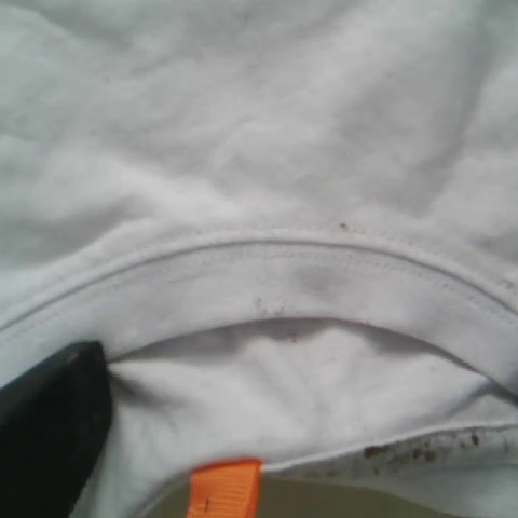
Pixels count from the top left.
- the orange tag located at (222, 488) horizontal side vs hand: left
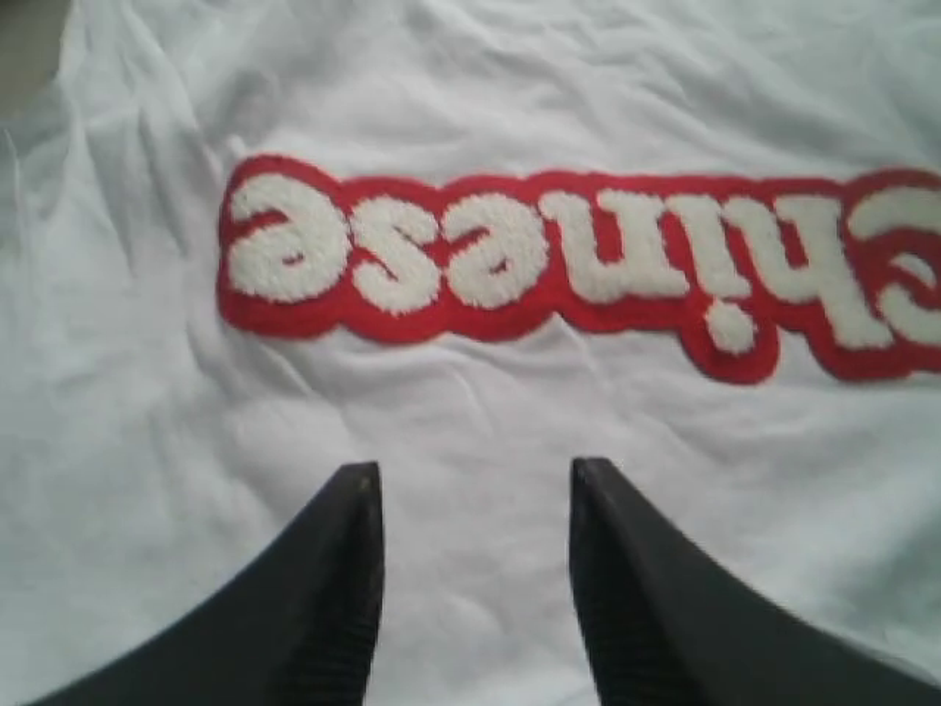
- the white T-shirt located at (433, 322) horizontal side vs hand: left
